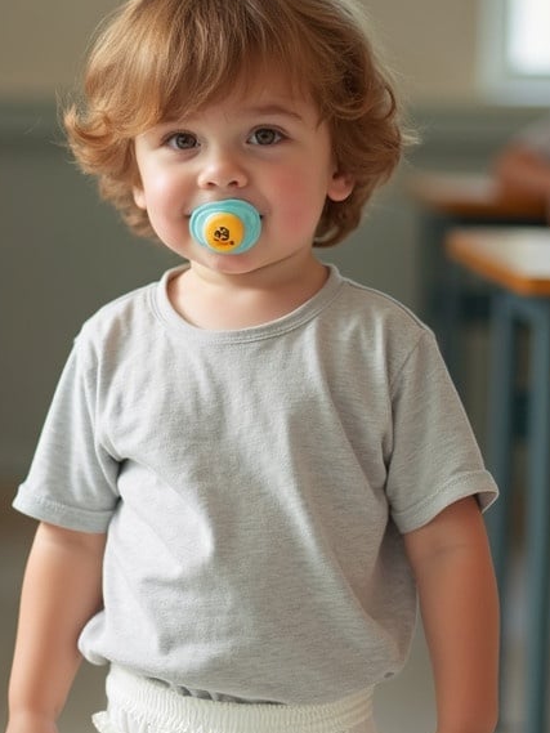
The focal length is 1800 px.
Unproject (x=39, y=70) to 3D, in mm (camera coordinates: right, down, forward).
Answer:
(-576, -723, 4436)

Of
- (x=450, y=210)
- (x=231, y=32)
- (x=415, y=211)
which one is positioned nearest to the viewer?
(x=231, y=32)

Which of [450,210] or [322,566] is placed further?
[450,210]

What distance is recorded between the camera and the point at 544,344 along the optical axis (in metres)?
2.41

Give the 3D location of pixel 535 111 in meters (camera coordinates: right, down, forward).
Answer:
(0.63, -0.62, 4.43)

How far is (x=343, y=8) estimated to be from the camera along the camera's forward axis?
4.12 ft

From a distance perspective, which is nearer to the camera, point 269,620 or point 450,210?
point 269,620

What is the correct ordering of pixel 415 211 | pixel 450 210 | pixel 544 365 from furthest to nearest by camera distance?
pixel 415 211, pixel 450 210, pixel 544 365

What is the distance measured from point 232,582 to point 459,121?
11.1 feet

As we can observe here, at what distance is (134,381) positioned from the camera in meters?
1.24

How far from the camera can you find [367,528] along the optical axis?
4.01ft

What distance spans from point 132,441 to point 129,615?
12 cm

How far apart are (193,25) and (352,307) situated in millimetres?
216

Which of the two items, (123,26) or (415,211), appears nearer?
(123,26)

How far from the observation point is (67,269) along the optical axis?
4.51 m

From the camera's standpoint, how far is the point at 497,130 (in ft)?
14.7

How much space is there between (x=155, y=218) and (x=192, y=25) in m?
0.13

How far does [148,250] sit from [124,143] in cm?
330

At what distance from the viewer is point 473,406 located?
4476 mm

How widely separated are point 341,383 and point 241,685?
0.21 m

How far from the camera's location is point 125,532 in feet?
4.12

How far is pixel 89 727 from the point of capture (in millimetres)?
2648

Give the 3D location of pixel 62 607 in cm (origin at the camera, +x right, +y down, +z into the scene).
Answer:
(-15, 17, 130)
